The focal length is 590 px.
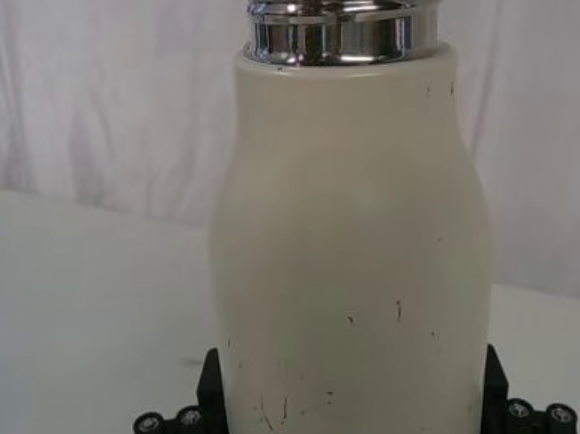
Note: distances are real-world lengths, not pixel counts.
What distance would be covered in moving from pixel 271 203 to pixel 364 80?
0.106ft

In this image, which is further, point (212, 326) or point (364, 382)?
point (212, 326)

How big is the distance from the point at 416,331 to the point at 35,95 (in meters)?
0.631

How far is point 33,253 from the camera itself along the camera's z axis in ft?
1.709

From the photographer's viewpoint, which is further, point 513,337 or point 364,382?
point 513,337

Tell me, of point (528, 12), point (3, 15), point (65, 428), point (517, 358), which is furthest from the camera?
point (3, 15)

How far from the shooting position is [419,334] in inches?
5.20

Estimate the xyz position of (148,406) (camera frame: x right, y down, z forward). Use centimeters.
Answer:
(-7.6, 10.2, 33.3)

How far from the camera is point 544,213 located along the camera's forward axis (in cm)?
44.8

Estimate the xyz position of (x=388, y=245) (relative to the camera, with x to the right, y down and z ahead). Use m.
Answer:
(0.020, 0.006, 0.122)

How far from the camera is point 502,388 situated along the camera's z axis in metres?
0.156

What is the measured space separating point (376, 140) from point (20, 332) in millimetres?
361

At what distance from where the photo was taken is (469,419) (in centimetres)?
14.9

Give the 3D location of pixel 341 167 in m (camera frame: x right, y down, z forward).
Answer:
(0.010, -0.010, 0.118)

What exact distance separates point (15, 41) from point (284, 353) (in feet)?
2.057

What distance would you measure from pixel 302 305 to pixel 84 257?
416mm

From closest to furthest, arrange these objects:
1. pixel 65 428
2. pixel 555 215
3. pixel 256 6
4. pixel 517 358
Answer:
pixel 256 6 < pixel 65 428 < pixel 517 358 < pixel 555 215

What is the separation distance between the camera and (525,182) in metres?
0.446

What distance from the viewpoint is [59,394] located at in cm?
34.6

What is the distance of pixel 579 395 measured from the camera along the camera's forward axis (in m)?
0.317

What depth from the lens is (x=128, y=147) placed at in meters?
0.625

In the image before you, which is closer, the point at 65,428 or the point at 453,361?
the point at 453,361

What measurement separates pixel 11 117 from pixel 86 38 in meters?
0.160
